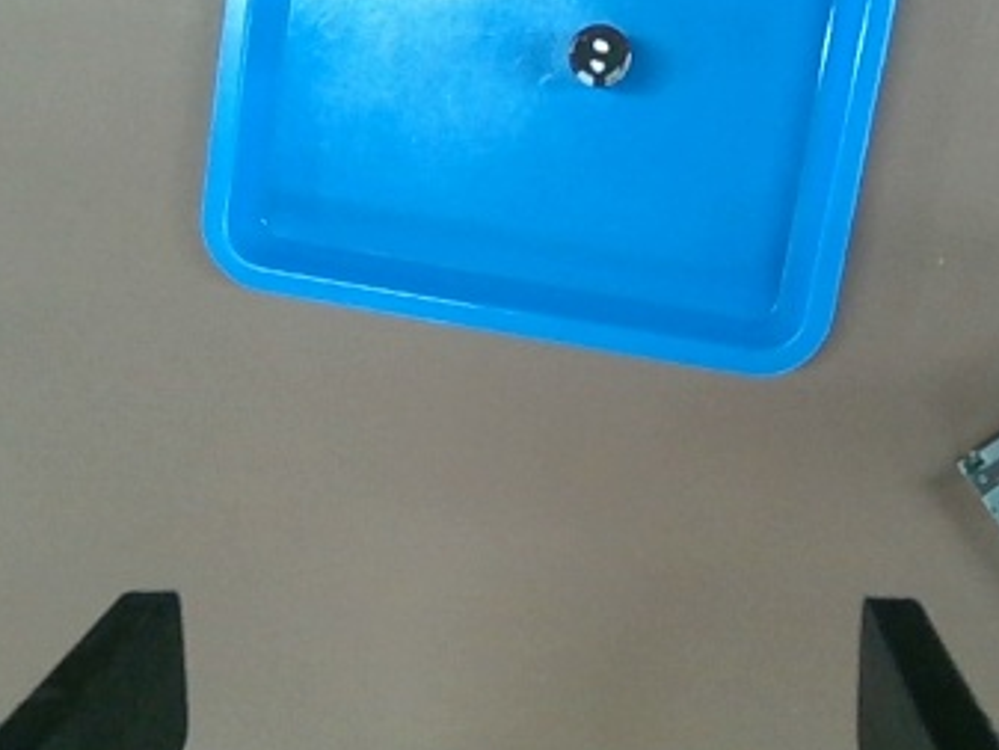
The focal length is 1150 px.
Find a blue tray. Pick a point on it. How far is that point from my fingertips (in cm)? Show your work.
Where the fingertips would meet: at (521, 660), depth: about 16.4 cm
Blue tray: at (529, 274), depth: about 62.6 cm
Forward = object depth - fingertip depth = 62.6 - 16.4 = 46.2 cm
Right of the fingertips: about -2.5 cm
Down from the fingertips: about -3.6 cm
Straight-line distance = sqrt(forward^2 + right^2 + down^2) = sqrt(46.2^2 + (-2.5)^2 + (-3.6)^2) = 46.4 cm
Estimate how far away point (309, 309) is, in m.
0.63
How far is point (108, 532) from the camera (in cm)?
65.7
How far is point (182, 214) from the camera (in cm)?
62.9
